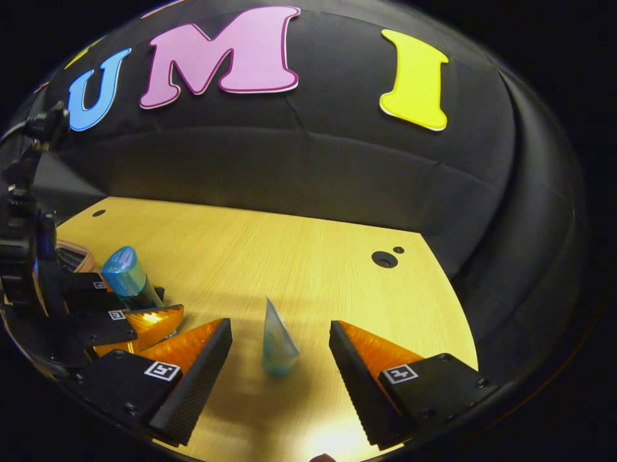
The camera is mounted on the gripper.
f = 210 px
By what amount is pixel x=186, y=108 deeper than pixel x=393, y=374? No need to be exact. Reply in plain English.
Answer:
Roughly 24 cm.
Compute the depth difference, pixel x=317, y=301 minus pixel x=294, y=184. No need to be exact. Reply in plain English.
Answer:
Depth difference is -15 cm.
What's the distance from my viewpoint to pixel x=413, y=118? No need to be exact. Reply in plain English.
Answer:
It's roughly 32 cm from the lens.
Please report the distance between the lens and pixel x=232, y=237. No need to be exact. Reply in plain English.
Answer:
40 cm from the camera.
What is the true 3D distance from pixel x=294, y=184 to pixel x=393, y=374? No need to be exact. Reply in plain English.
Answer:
About 43 cm.
